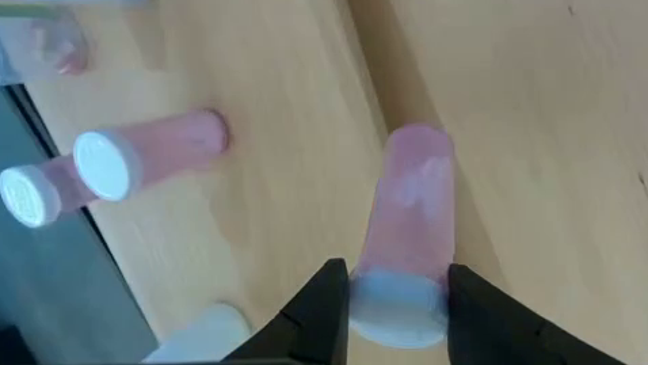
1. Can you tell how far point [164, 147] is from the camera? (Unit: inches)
7.1
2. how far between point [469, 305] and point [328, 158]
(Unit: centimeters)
12.5
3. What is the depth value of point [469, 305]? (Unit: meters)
0.078
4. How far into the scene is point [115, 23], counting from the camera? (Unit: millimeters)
222
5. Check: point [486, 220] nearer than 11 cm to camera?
No
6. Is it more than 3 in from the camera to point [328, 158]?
Yes
